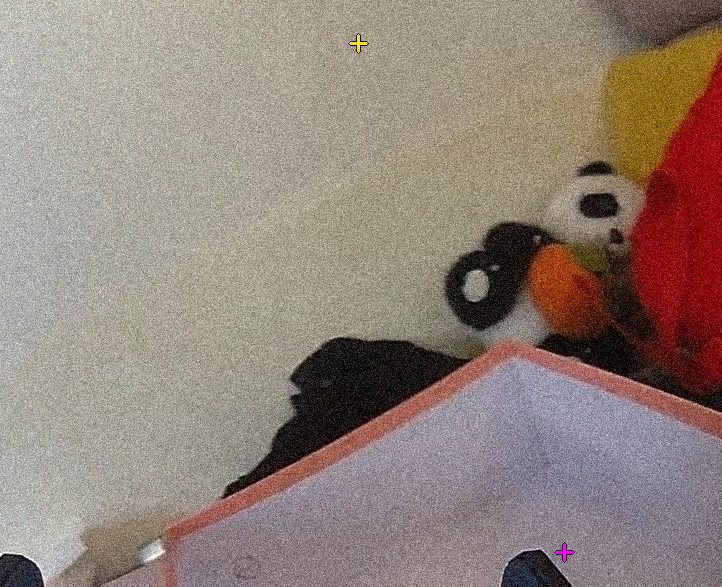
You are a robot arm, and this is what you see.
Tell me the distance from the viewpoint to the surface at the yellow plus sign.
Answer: About 69.1 centimeters
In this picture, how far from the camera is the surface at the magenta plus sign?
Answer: About 35.5 centimeters
